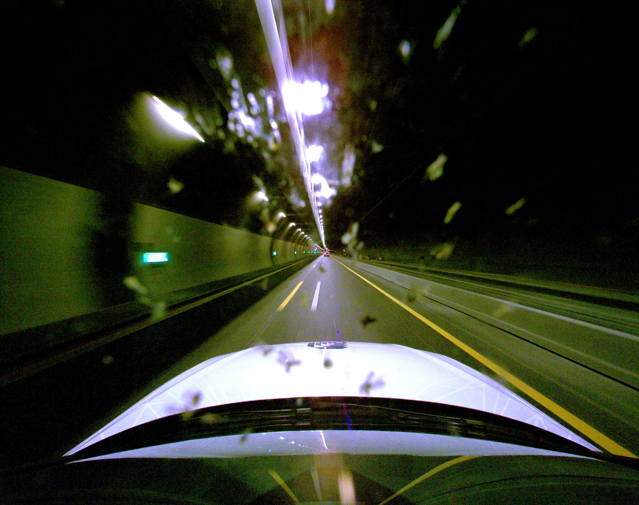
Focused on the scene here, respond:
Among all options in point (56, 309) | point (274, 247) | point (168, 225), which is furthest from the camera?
point (274, 247)

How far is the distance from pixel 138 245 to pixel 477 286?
497 inches

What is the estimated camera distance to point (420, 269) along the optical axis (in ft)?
63.9

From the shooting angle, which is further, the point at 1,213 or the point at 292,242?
the point at 292,242

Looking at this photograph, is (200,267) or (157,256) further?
(200,267)

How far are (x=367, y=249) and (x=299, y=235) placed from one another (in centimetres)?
2295

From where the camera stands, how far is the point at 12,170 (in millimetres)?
4420

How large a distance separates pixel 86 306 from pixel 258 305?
13.0 ft

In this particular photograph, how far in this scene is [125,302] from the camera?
6.79 m

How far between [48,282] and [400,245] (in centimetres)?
3364

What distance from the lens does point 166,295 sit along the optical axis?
27.1 feet

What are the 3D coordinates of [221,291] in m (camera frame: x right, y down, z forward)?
(-4.18, 1.61, 9.76)

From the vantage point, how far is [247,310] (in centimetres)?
635

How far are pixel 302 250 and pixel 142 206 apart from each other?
2190 inches

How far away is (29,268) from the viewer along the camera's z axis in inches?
190

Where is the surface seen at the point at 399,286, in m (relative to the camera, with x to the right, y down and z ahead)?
(3.28, 1.49, 10.33)

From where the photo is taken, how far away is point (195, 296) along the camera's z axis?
8185 mm

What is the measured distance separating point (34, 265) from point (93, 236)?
4.59ft

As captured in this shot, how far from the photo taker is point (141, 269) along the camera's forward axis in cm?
775

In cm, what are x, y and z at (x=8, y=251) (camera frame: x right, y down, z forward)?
(-598, 2, 453)

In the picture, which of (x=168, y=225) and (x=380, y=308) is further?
(x=168, y=225)

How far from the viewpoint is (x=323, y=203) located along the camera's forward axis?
3120 centimetres

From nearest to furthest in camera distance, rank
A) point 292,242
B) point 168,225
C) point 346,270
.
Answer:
point 168,225 < point 346,270 < point 292,242
